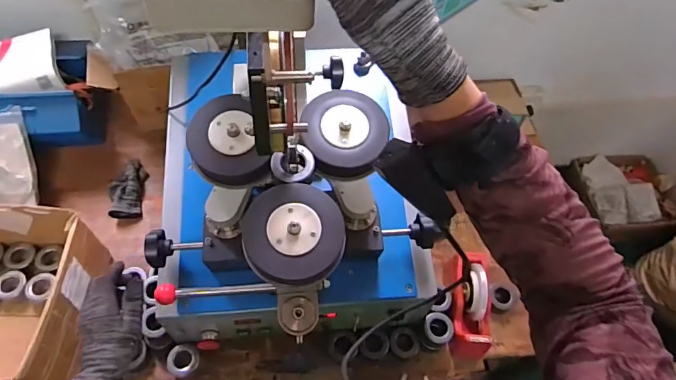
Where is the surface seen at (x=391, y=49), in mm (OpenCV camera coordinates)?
(33, -87, 273)

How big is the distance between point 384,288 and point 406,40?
0.594m

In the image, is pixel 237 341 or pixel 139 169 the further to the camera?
pixel 139 169

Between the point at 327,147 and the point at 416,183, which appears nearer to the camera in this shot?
the point at 416,183

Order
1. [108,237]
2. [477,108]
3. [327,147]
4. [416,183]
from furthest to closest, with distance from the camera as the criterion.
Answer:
[108,237], [327,147], [416,183], [477,108]

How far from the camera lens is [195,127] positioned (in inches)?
24.38

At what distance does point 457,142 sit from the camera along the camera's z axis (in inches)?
12.00

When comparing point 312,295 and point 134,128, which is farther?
point 134,128

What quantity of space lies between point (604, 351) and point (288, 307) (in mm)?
429

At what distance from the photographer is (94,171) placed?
1101mm

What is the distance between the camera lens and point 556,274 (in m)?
0.323

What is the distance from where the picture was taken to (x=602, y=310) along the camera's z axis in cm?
30.3

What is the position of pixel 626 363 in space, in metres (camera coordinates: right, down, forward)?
(0.180, 0.109, 0.277)

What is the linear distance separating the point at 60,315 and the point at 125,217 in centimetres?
29.8

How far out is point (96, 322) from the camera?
513 millimetres

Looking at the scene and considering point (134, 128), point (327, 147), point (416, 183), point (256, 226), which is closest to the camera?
point (416, 183)

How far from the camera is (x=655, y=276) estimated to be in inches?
60.68

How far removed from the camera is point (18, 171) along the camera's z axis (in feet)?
3.108

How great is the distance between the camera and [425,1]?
0.888 feet

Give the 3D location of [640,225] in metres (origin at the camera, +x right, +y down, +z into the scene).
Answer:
(1.075, 0.125, 1.578)

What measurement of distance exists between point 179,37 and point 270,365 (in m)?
0.748

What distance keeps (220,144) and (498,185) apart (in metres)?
0.418

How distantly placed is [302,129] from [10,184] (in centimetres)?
78.5
